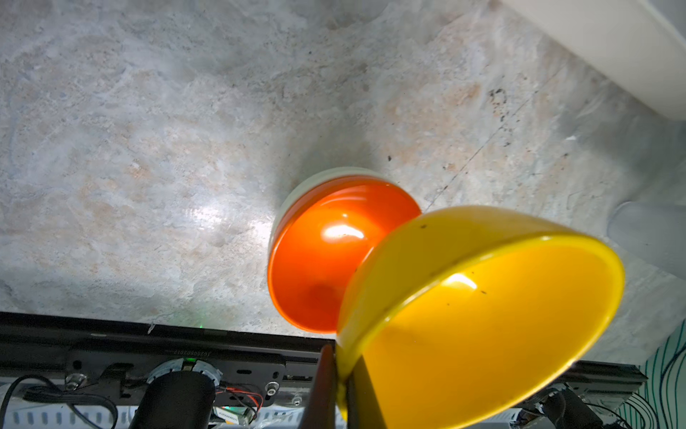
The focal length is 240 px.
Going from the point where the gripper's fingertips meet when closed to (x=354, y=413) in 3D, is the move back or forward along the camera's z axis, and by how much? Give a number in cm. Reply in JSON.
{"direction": "back", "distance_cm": 3.2}

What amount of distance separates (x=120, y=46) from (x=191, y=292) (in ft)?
0.60

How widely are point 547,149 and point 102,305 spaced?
0.45 metres

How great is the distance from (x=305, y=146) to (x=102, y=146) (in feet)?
0.47

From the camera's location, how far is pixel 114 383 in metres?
0.23

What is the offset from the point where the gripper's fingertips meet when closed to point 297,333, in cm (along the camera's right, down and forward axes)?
(-4.4, 6.9, 17.9)

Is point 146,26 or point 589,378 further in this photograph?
point 589,378

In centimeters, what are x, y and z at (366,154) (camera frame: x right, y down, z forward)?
(2.6, -5.4, 21.4)

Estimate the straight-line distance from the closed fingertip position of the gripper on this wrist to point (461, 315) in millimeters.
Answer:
86

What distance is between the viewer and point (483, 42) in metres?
0.20

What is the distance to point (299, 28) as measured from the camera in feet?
0.56

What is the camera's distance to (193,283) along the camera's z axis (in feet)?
0.73

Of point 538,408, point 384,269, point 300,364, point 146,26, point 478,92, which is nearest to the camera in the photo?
point 384,269

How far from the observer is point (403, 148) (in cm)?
21.9

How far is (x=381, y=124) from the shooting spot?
0.21 meters

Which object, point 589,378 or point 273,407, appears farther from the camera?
point 589,378

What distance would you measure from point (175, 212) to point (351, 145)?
0.507 feet

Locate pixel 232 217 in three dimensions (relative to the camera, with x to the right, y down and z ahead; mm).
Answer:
(-91, -3, 209)

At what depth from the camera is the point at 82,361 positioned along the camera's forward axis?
217 millimetres

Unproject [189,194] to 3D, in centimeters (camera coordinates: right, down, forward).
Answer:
(-12.0, -2.0, 19.4)

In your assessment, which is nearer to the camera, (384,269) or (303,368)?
(384,269)

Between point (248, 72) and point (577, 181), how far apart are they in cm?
36.2

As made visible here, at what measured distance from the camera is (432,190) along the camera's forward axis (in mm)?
242

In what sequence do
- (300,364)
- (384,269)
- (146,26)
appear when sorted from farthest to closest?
(300,364) > (146,26) > (384,269)

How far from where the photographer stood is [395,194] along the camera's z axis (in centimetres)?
14.9

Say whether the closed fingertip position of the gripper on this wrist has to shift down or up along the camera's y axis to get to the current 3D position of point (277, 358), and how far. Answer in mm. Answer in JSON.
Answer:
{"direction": "down", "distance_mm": 95}

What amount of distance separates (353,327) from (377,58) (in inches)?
7.41
